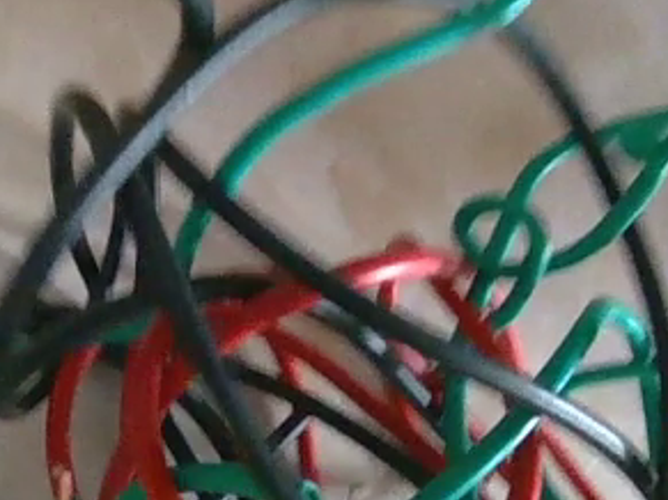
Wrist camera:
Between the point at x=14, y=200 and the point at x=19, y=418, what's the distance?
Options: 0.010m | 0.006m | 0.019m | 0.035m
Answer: 0.035m
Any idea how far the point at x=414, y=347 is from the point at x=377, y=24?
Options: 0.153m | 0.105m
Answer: 0.105m
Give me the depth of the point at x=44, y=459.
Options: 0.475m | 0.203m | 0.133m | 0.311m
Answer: 0.133m
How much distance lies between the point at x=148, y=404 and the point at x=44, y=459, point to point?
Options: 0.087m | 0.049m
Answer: 0.049m
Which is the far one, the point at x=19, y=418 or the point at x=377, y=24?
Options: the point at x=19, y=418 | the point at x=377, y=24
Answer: the point at x=377, y=24
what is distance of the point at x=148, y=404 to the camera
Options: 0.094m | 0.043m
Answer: 0.094m
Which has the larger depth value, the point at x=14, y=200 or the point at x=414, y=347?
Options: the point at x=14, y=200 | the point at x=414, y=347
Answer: the point at x=14, y=200
